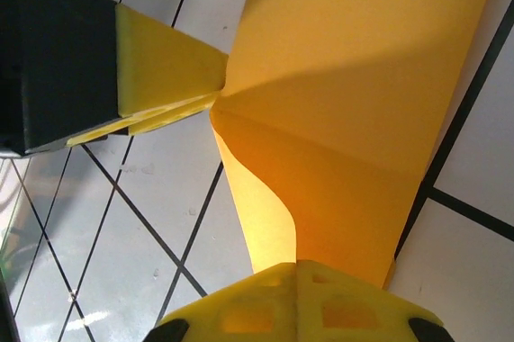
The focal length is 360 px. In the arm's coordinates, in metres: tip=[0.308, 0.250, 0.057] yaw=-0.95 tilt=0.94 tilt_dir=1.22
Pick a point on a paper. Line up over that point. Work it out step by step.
Paper: at (360, 66)
Where the gripper would land: (358, 273)
Error right in the picture ≈ 0.008 m
Error up in the picture ≈ 0.073 m
Picture right, in the arm's axes = (cos(yaw), sin(yaw)) = (cos(-0.95), sin(-0.95)) = (0.582, -0.813)
Picture up, in the arm's axes = (-sin(yaw), cos(yaw)) = (0.813, 0.582)
Move = error right × picture right + error up × picture up = 0.008 × (0.582, -0.813) + 0.073 × (0.813, 0.582) = (0.064, 0.036) m
Goal = tip + move = (0.308, 0.250) + (0.064, 0.036) = (0.372, 0.286) m
Distance to move = √(0.064² + 0.036²) = 0.073 m
Already lined up (within 0.02 m)? 0.073 ≥ 0.02, so no
